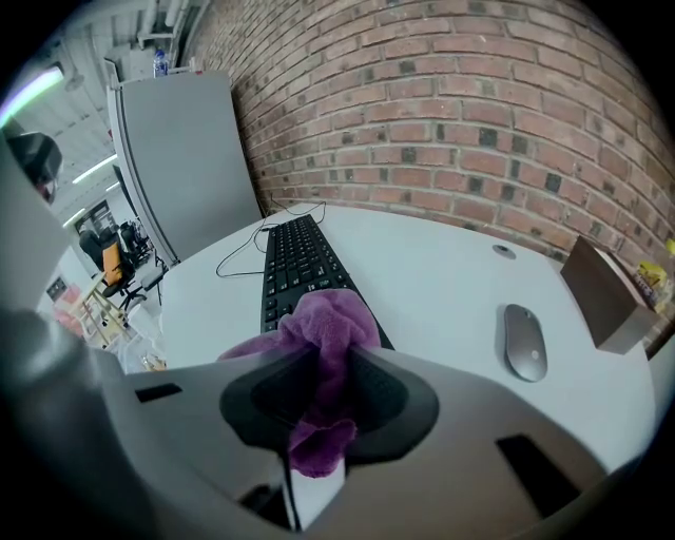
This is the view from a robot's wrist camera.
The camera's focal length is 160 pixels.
- cloth (x, y): x=323, y=327
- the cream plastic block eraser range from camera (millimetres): cream plastic block eraser not visible
- 3D distance between the keyboard at x=300, y=264 and point x=292, y=185 (millimetres): 578
